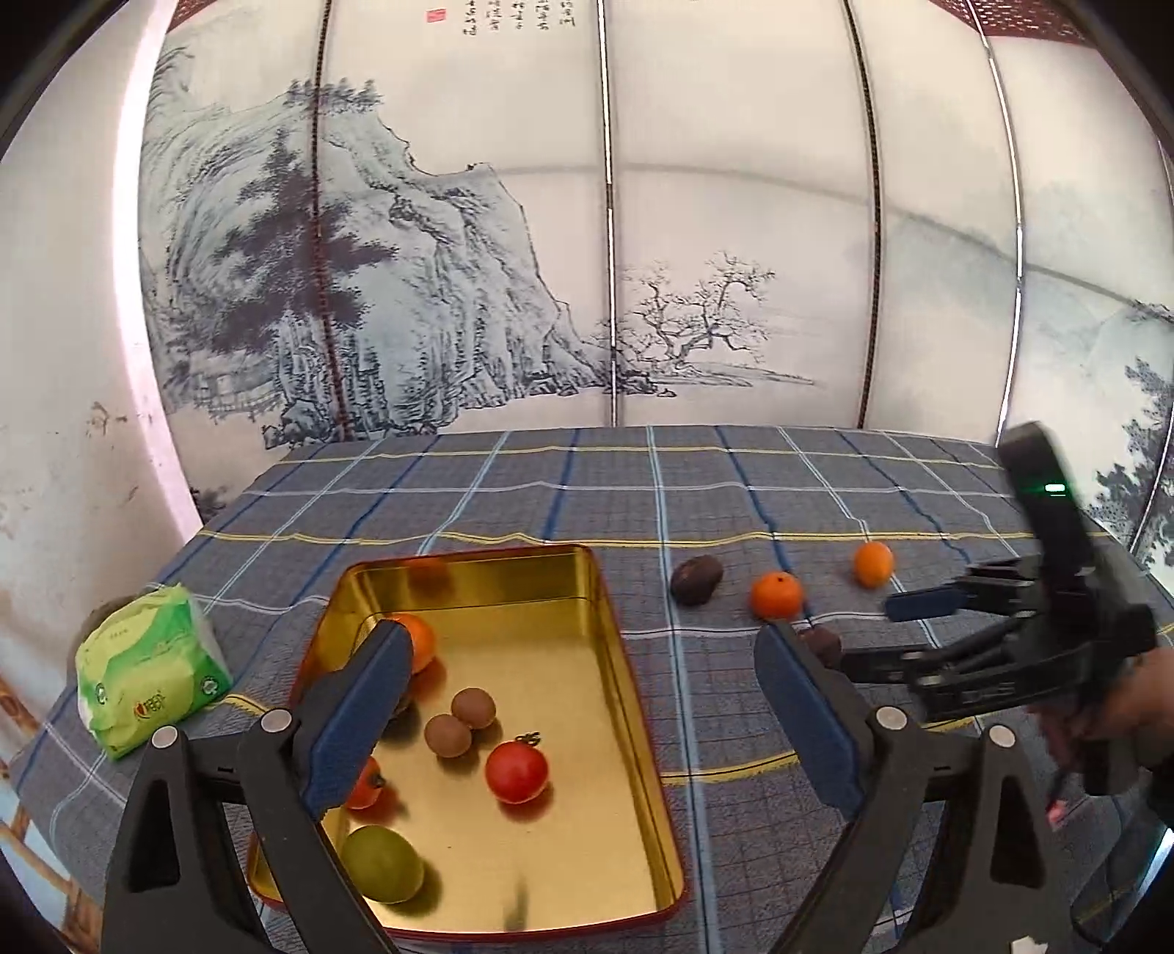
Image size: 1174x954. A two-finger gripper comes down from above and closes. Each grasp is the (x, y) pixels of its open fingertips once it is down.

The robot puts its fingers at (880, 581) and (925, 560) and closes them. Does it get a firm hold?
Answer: No

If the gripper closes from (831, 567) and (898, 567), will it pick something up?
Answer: Yes

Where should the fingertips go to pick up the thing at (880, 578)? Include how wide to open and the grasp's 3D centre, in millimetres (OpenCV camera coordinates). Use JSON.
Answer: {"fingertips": [[839, 563], [899, 586]], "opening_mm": 59, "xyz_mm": [237, 63, 317]}

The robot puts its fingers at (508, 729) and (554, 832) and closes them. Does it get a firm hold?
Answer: Yes

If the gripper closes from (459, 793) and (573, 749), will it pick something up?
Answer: Yes

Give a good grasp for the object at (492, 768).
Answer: [[469, 793], [570, 766]]

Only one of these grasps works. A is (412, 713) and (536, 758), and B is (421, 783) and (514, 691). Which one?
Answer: B

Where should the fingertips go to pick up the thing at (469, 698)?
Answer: [[445, 790], [483, 682]]

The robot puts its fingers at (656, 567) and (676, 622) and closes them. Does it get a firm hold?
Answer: No

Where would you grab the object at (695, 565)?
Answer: [[650, 583], [739, 594]]

